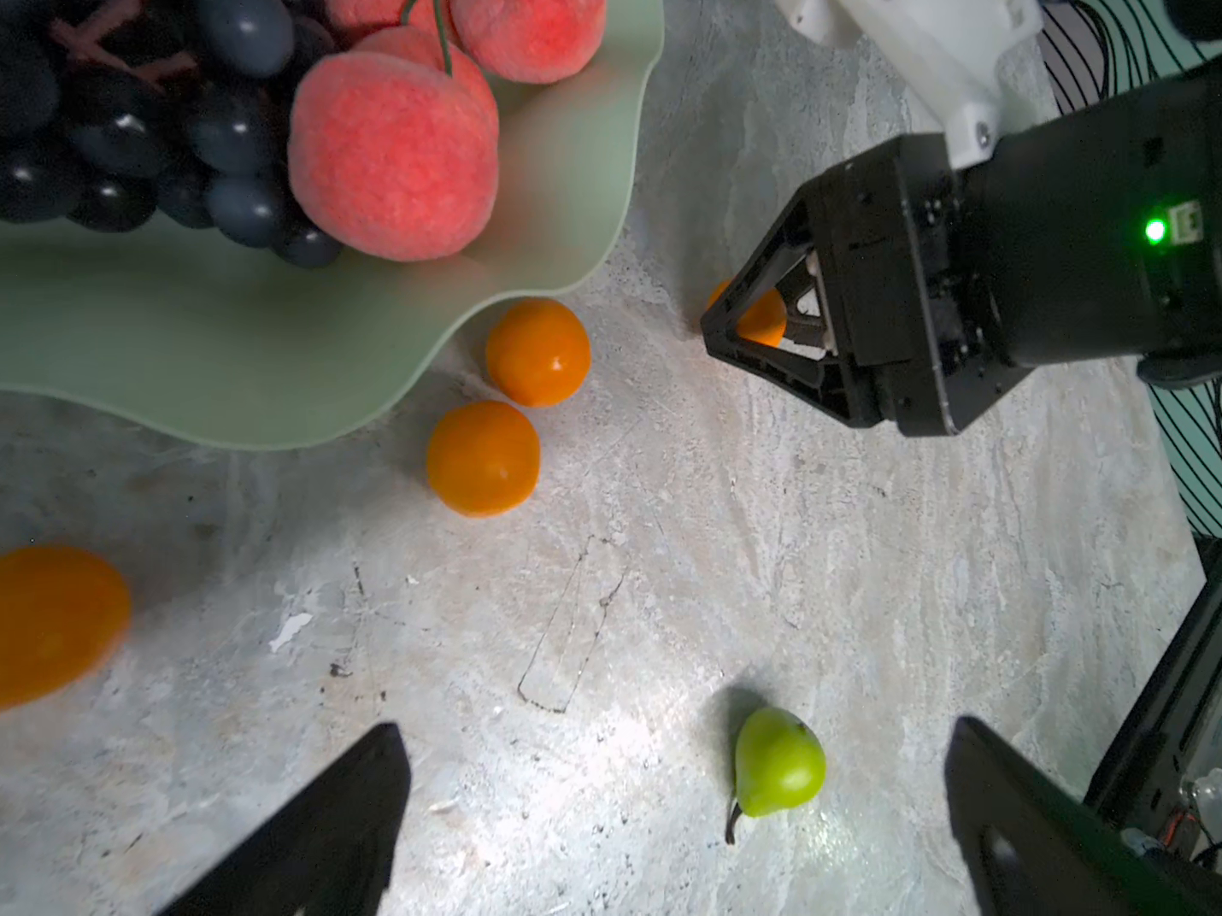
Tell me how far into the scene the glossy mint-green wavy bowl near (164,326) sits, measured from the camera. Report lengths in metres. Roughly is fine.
The glossy mint-green wavy bowl near (164,326) sits about 0.12m away.
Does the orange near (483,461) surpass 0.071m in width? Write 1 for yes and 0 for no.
0
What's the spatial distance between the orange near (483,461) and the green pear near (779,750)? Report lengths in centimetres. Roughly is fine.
About 14cm.
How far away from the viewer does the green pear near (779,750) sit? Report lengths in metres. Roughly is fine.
Maybe 0.21m.
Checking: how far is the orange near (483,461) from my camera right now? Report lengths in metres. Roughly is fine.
I'd estimate 0.16m.
